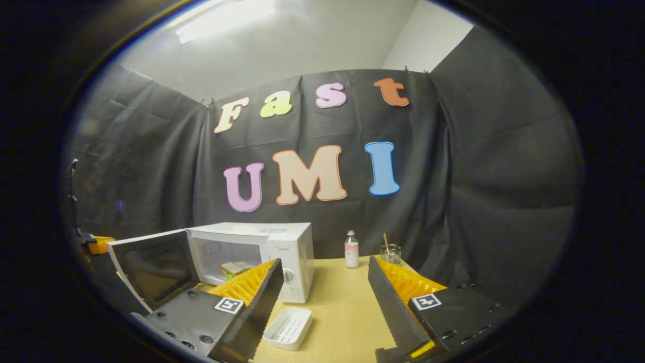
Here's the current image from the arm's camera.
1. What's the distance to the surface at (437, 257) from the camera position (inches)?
28.6 in
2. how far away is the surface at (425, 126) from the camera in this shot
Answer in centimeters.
79.9 cm
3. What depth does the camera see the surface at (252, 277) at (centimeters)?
10.2 cm
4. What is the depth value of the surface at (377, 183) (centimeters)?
83.1 cm
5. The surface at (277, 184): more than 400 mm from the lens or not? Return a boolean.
True
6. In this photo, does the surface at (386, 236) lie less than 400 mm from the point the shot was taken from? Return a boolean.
False
